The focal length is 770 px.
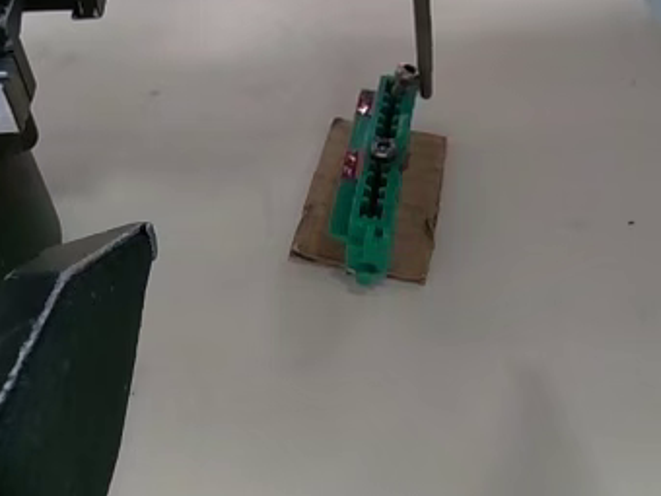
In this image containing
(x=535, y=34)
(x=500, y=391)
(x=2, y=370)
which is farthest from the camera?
(x=535, y=34)

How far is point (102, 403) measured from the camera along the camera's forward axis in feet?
0.27

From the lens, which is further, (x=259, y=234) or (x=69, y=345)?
(x=259, y=234)

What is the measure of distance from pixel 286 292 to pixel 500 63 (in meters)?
0.08

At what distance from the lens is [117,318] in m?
0.09

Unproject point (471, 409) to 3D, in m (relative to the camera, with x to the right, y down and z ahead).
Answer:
(0.024, 0.027, 0.131)

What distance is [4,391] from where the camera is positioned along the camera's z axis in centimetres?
6.3

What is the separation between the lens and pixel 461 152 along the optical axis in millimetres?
167

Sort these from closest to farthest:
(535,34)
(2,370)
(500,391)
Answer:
1. (2,370)
2. (500,391)
3. (535,34)

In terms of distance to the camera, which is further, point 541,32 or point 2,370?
point 541,32

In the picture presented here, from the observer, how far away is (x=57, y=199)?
161 mm

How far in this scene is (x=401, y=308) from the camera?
0.472ft

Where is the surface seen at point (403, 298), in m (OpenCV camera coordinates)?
(0.014, 0.009, 0.145)

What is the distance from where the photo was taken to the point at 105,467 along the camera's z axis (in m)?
0.09

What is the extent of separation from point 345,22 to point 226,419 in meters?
0.11

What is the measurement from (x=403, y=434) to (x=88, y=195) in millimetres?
82

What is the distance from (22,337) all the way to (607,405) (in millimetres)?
99

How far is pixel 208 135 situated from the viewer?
172 millimetres

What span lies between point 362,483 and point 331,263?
43 mm

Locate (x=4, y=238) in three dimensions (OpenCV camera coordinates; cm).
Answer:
(-5.5, -0.2, 13.0)

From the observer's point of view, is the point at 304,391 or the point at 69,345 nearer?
the point at 69,345

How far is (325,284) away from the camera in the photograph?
14.8cm

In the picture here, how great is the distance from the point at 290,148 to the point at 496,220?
4.8 centimetres
